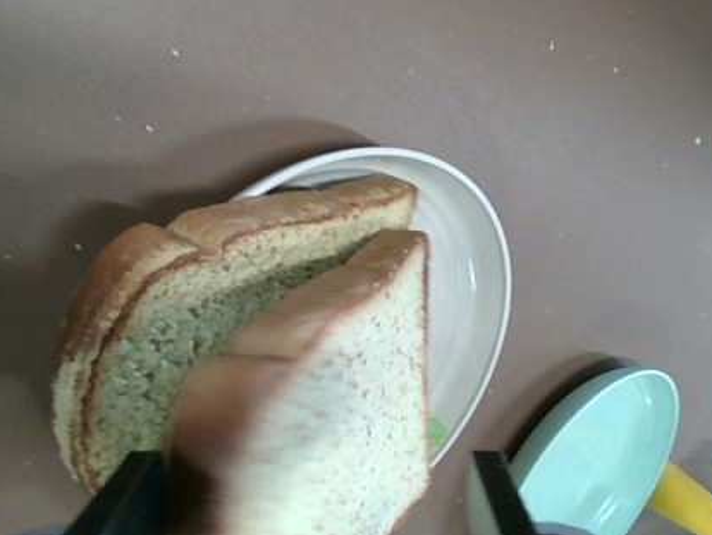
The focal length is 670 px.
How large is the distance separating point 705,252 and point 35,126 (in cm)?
47.1

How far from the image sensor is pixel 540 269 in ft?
1.263

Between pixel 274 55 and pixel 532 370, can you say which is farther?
pixel 532 370

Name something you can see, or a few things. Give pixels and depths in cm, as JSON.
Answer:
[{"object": "top slice", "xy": [319, 439], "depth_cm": 16.4}, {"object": "bottom slice", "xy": [147, 322], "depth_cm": 19.1}]

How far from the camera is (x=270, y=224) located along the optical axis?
8.33 inches

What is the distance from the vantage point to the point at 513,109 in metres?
0.319

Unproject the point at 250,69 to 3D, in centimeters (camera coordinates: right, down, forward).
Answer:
(-3.8, -7.1, 23.3)

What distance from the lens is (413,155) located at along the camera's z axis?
257 millimetres

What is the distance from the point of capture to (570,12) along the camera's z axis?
315mm

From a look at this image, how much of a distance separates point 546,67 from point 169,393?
23.1 centimetres

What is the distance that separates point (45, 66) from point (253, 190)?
74 millimetres

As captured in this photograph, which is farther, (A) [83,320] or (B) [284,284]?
(B) [284,284]

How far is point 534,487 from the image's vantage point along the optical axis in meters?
0.473

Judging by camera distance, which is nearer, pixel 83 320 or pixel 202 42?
pixel 83 320

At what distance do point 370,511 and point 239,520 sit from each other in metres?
0.053

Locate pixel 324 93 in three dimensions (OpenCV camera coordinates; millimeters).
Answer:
(-12, -67, 255)

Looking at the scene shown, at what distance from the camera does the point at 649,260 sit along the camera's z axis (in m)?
0.455

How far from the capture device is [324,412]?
0.165 metres
